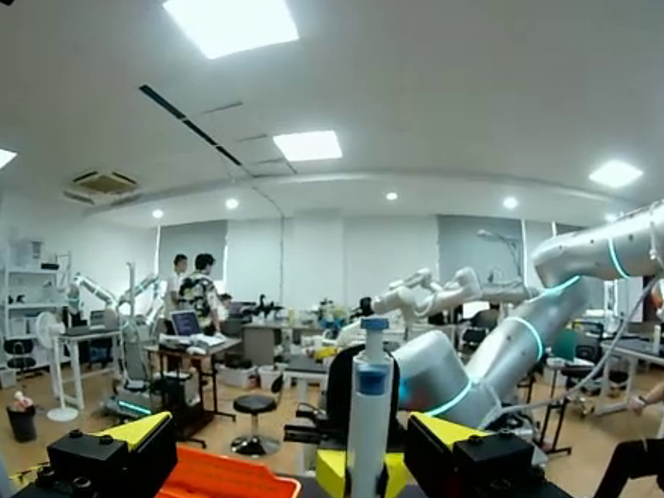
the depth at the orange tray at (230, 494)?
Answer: I'd estimate 45cm.
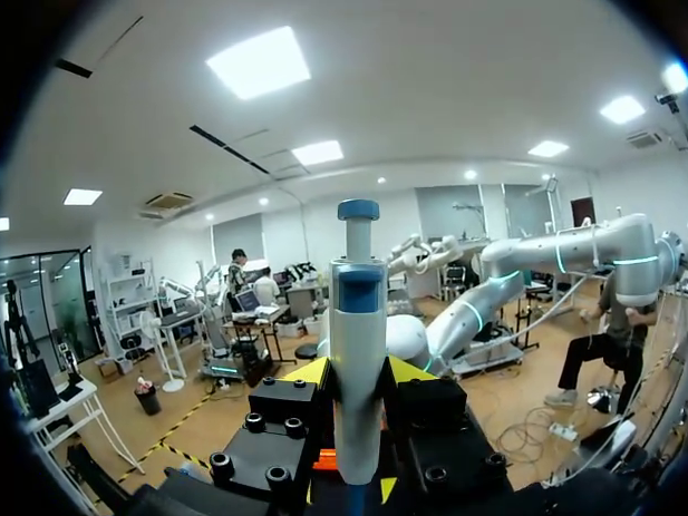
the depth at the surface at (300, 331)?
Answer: I'd estimate 369cm.
